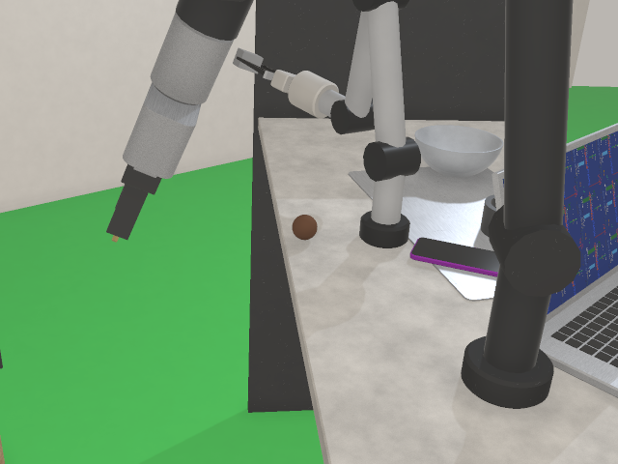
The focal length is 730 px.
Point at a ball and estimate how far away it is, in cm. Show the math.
Location: (304, 227)
Endpoints: (292, 227), (317, 227)
Size in pixels = 317 - 292 = 25 px
Real size: about 3.9 cm
Depth = focal length * real size / size in pixels = 730 * 3.9 / 25 = 113.9 cm
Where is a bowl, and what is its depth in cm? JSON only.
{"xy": [459, 143], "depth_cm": 150.4}
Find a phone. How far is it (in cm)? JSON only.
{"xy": [456, 256], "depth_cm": 109.1}
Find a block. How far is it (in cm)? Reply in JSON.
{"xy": [248, 58], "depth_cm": 142.8}
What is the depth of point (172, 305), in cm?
260.5
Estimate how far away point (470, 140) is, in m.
1.497
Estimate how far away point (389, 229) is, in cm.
111.3
